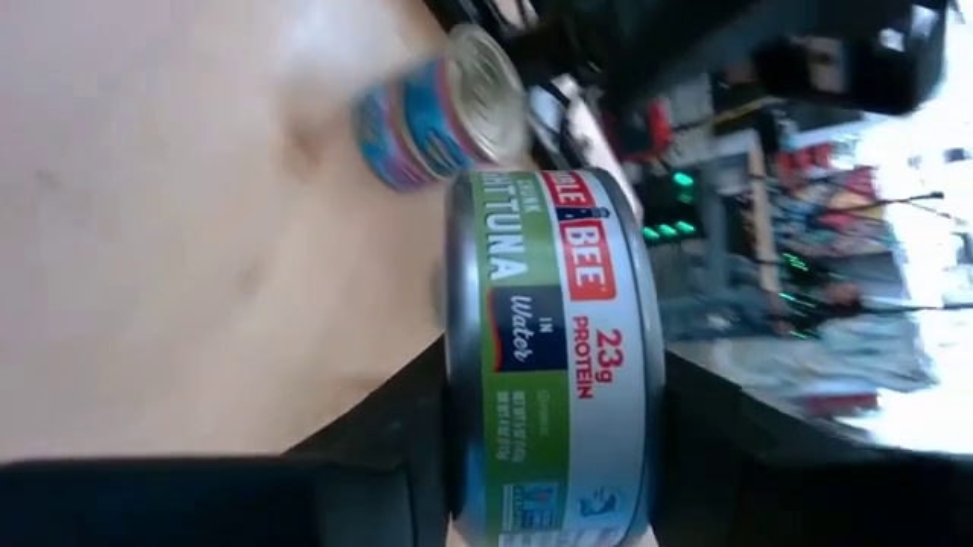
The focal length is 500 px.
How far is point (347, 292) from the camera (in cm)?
30.2
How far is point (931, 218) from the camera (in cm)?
325.5
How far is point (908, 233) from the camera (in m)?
3.319
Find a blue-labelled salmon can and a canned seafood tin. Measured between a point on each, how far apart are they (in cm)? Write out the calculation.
Blue-labelled salmon can: at (386, 146), depth ≈ 31.4 cm
Canned seafood tin: at (552, 312), depth ≈ 8.0 cm
Difference across the image ≈ 11.4 cm
Depth difference = 31.4 − 8.0 = 23.4 cm
Straight-line distance = √(difference across the image² + depth difference²) = √(11.4² + 23.4²) = 26.0 cm
